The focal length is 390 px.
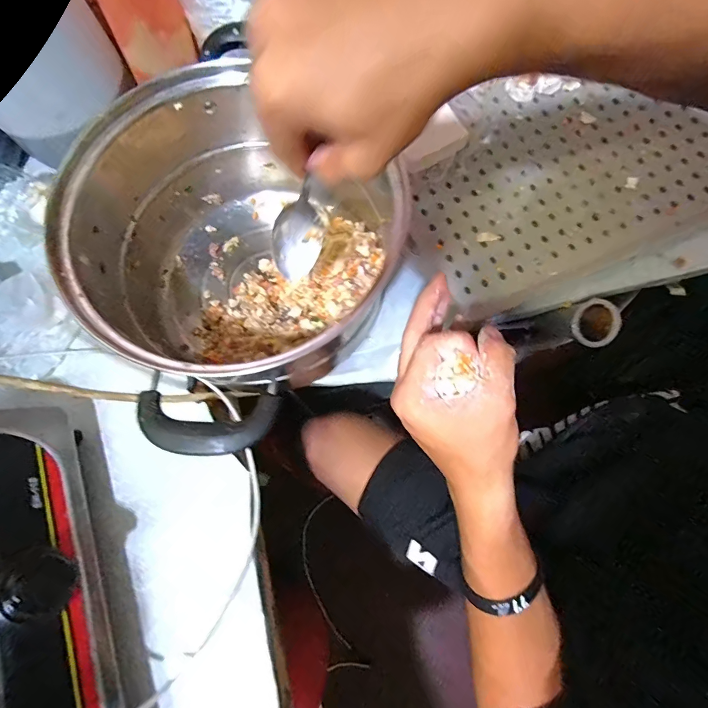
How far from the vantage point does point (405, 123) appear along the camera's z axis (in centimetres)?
17.6

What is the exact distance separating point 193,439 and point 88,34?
0.436 metres

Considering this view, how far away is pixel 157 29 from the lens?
1.207 feet

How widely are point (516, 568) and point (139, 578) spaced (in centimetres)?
32.2

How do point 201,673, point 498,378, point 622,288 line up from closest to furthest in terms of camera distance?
point 498,378 → point 201,673 → point 622,288

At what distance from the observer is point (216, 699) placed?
1.119 ft

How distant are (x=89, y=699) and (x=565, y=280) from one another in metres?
0.539

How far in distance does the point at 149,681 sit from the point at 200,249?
401 mm

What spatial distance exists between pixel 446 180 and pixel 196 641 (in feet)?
1.741

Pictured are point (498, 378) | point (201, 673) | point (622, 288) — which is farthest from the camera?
point (622, 288)

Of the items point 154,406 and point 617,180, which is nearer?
point 154,406

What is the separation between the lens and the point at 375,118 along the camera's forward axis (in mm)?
174

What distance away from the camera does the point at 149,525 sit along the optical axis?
0.372 meters

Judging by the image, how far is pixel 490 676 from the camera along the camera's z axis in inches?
11.39

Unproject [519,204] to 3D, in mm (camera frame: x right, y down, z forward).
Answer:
(185, -167, 435)

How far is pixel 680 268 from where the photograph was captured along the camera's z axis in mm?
415

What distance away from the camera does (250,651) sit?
37.4cm

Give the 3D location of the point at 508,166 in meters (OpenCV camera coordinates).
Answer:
(0.177, -0.214, 0.447)

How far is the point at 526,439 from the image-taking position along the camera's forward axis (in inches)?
21.27

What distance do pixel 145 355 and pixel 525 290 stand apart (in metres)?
0.357

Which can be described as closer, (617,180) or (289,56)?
(289,56)

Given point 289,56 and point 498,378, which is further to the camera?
point 498,378

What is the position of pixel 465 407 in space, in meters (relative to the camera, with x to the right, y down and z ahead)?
(0.070, 0.033, 0.244)
